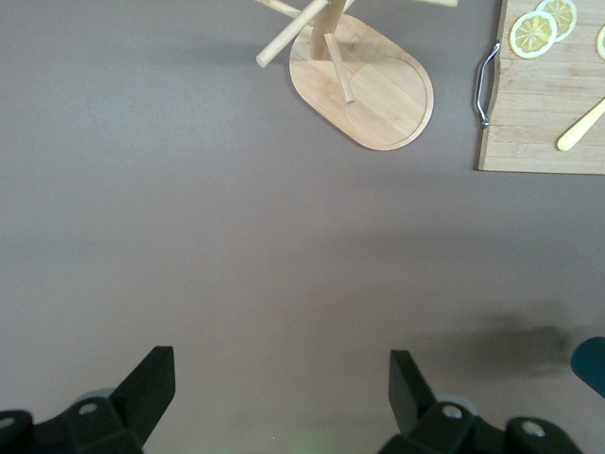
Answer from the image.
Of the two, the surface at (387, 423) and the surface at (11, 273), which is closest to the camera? surface at (11, 273)
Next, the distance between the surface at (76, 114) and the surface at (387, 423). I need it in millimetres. 714
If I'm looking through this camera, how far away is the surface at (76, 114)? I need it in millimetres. 519
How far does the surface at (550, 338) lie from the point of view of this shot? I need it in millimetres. 629
